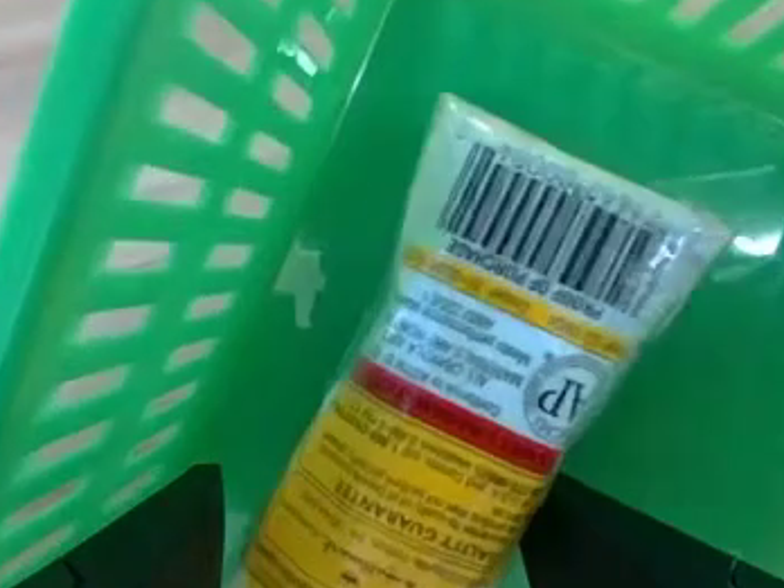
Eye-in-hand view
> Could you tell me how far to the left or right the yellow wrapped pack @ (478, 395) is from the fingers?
1.0cm to the right, roughly.
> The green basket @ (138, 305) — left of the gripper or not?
Yes.
